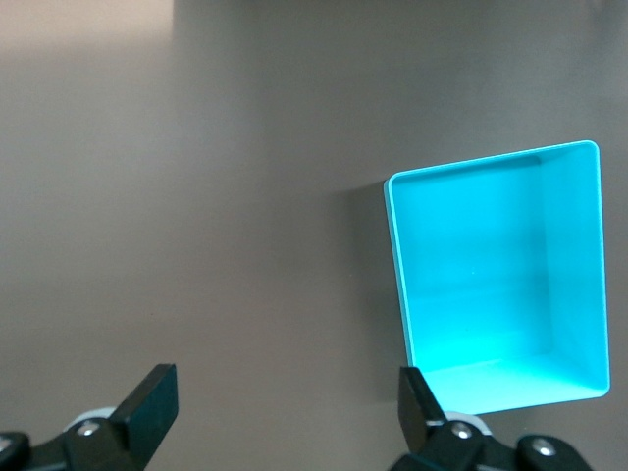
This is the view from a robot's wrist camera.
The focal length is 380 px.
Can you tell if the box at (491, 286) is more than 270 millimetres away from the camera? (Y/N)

Y

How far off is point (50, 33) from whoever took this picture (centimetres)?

approx. 51.4 centimetres

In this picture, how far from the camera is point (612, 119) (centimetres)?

approx. 51.9 centimetres

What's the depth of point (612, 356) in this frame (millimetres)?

approx. 577 millimetres

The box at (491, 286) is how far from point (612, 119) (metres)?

approx. 0.282 metres

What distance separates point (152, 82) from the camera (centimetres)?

approx. 52.2 centimetres

